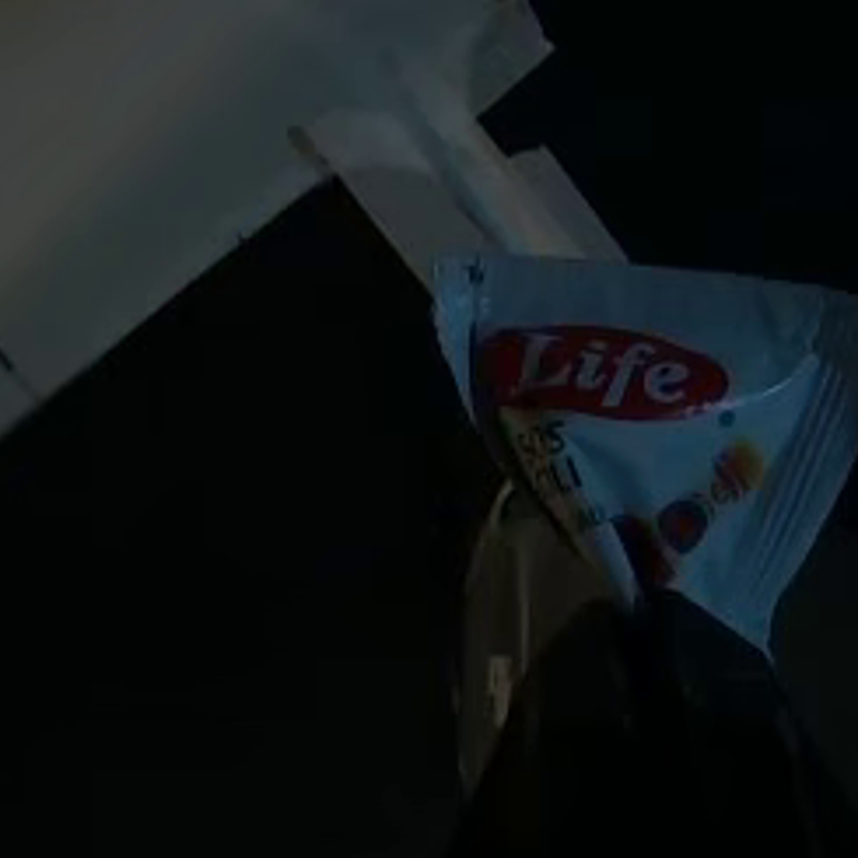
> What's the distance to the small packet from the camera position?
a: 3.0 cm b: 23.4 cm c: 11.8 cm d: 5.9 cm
c
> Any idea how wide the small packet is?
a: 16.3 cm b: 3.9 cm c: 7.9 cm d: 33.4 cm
b
